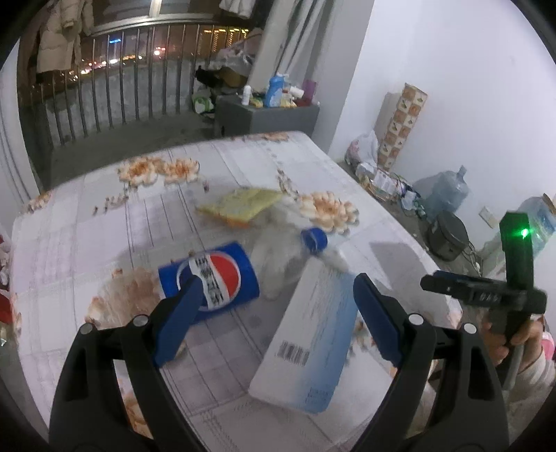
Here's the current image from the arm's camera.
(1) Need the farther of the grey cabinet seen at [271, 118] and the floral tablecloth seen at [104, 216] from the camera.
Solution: grey cabinet
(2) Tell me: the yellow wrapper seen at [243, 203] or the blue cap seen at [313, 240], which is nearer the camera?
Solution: blue cap
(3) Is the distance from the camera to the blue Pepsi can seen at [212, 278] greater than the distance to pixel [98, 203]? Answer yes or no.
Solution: No
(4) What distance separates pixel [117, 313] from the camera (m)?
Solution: 0.167
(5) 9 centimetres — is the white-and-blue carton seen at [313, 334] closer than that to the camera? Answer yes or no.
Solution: No
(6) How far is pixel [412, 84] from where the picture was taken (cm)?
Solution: 118.6
